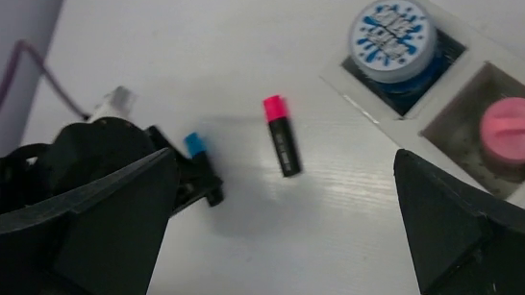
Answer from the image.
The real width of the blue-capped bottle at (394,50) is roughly 8 cm.
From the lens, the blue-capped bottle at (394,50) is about 27 cm away.
